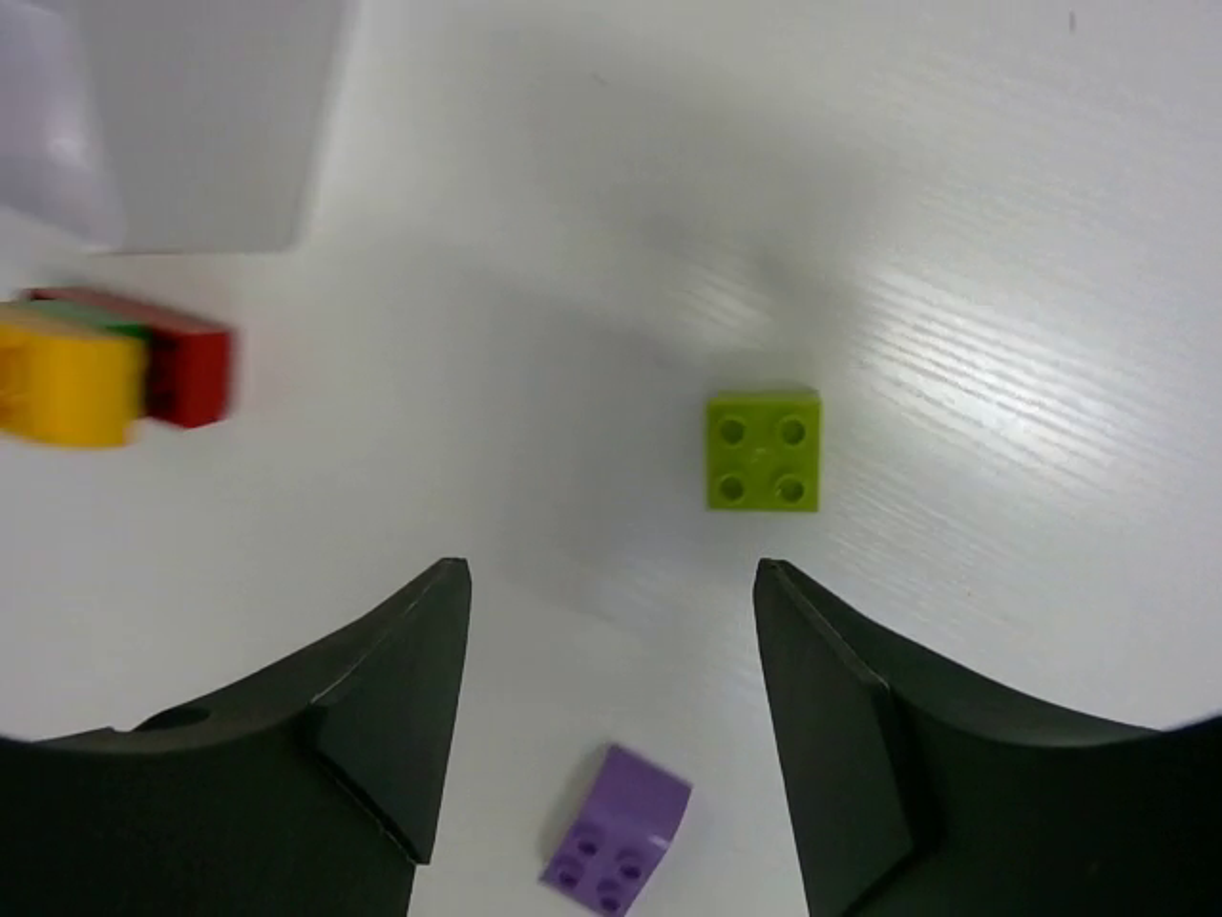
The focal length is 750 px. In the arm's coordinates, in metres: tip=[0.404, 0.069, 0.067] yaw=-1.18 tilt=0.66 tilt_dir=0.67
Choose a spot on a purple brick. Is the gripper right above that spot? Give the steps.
Purple brick: pixel (617, 841)
Going straight down, the gripper lands at: (672, 477)
Gap right in the picture ≈ -0.015 m
Gap up in the picture ≈ -0.120 m
Picture right, in the arm's axes = (cos(yaw), sin(yaw)) = (cos(-1.18), sin(-1.18)) = (0.381, -0.925)
Picture up, in the arm's axes = (-sin(yaw), cos(yaw)) = (0.925, 0.381)
Move = gap right * picture right + gap up * picture up = -0.015 * (0.381, -0.925) + (-0.120) * (0.925, 0.381) = (-0.117, -0.032) m
New position = tip + move = (0.404, 0.069) + (-0.117, -0.032) = (0.287, 0.037) m
Length of the move = sqrt((-0.117)^2 + (-0.032)^2) = 0.121 m
Lined up (within 0.02 m)? 0.121 >= 0.02, so no
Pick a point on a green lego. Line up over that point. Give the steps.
Green lego: pixel (760, 438)
Going straight down, the gripper lands at: (672, 477)
Gap right in the picture ≈ 0.027 m
Gap up in the picture ≈ 0.016 m
Picture right, in the arm's axes = (cos(yaw), sin(yaw)) = (cos(-1.18), sin(-1.18)) = (0.381, -0.925)
Picture up, in the arm's axes = (-sin(yaw), cos(yaw)) = (0.925, 0.381)
Move = gap right * picture right + gap up * picture up = 0.027 * (0.381, -0.925) + 0.016 * (0.925, 0.381) = (0.025, -0.019) m
New position = tip + move = (0.404, 0.069) + (0.025, -0.019) = (0.429, 0.050) m
Length of the move = sqrt(0.025^2 + (-0.019)^2) = 0.031 m
Lined up before moving (within 0.02 m)? 0.031 >= 0.02, so no
